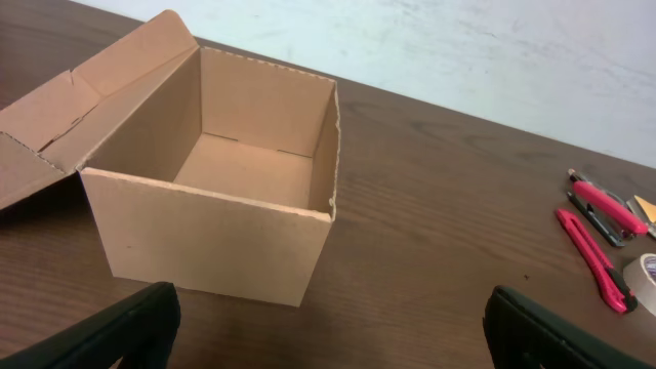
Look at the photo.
Query: Imagine arms parked at each side of the frame. Which arm, left or right, would need to stretch more to reach the box at <192, 128>?
Result: Right.
Query: If this photo were rotated 90 degrees clockwise, would the box at <192, 128> end up nearer the bottom or top?
Result: Top.
Query: Pushing the white tape roll from its right side in the image, would it travel toward the edge or the middle of the photo?
Result: The middle.
Query: To drop the white tape roll out of the shot soonest, which way should the camera pan, right or left?
Result: Left.
